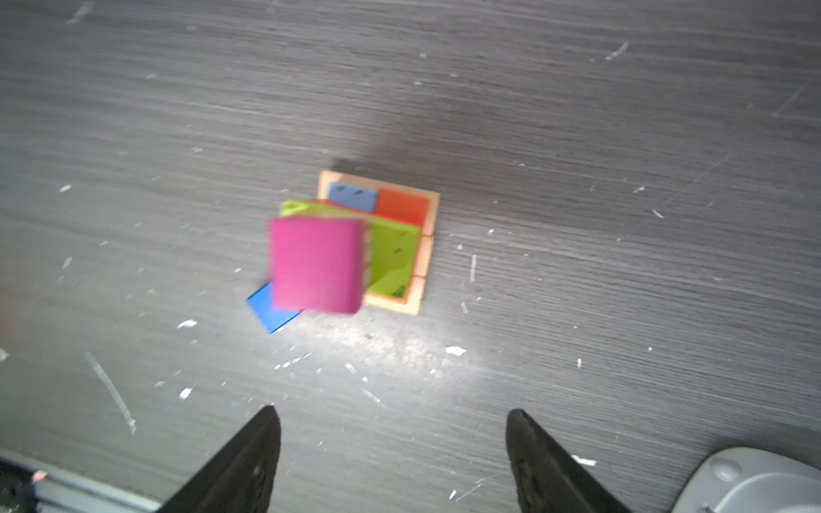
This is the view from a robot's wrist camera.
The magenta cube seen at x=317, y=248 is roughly 3.1 cm across.
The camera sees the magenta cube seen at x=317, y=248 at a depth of 9.5 cm.
